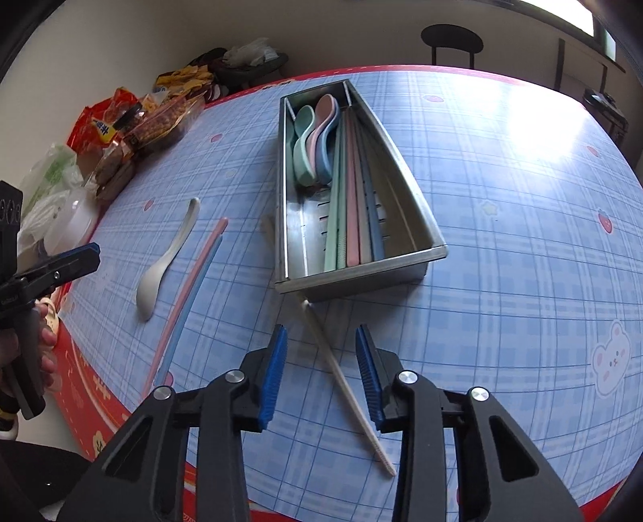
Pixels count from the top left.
Is it the case that point 309,84 lies farther from the camera than point 428,270? -> yes
From where this photo was taken, how far away is point 408,383, in cm? -> 7.0 centimetres
What's the camera's distance to point 340,213, in cm? -> 19.7 centimetres
How far from the camera would you say point 245,207 is, in cm? -> 24.2 centimetres
What is the direct line distance between point 297,105 and point 245,207, in cm? -> 17.1 centimetres
